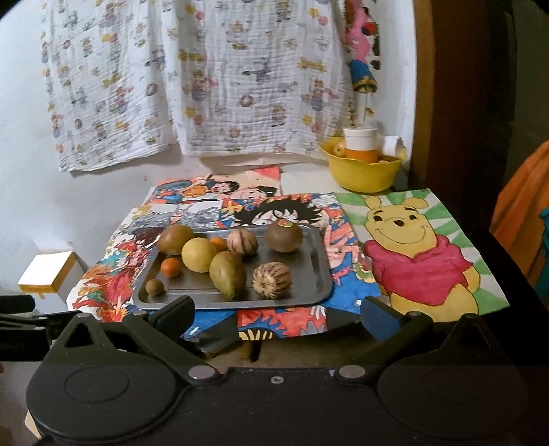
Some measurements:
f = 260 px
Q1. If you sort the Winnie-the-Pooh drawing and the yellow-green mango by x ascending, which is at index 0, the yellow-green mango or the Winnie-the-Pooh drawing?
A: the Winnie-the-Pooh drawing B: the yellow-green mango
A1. B

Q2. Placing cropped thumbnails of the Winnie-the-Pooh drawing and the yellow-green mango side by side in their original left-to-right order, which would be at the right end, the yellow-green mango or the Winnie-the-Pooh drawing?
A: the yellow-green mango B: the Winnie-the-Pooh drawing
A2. B

